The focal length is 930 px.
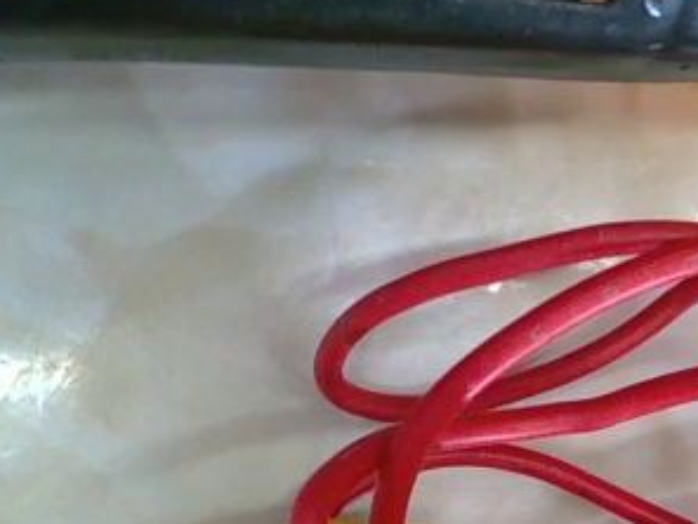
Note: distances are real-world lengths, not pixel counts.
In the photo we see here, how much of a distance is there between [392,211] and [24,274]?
38 millimetres

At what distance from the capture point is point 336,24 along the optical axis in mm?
67

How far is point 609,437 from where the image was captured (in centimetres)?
10.2

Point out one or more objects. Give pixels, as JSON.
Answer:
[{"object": "cables", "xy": [696, 350]}]

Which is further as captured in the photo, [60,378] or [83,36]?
[60,378]

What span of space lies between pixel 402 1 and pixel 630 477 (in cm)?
6.2

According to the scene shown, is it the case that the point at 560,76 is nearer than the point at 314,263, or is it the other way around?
the point at 560,76

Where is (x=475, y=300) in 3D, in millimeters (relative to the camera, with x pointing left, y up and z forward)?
(-14, -4, 100)

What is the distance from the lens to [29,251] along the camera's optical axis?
93 mm

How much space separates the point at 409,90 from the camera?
0.100 metres

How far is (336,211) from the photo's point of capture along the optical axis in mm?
98

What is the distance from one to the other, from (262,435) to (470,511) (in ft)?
0.078

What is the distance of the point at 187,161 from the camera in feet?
0.314

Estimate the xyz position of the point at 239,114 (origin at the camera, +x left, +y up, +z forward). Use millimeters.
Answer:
(11, 15, 97)

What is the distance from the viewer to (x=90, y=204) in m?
0.094

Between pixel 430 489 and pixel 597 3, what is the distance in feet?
0.177

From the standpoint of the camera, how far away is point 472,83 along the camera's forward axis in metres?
0.101
